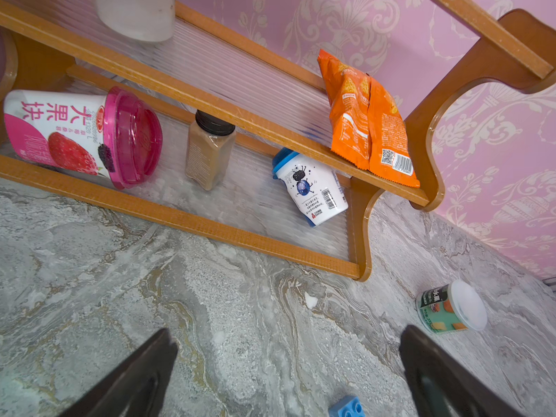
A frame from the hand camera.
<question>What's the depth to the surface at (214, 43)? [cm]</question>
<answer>26.8</answer>
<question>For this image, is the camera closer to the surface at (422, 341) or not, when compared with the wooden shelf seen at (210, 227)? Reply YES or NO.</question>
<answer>YES.</answer>
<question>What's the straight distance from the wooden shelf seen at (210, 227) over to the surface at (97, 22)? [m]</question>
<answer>0.209</answer>
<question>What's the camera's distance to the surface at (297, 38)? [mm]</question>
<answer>415</answer>
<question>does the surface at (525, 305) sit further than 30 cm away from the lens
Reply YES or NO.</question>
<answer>YES.</answer>
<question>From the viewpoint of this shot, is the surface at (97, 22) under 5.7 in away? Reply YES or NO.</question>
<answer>NO.</answer>
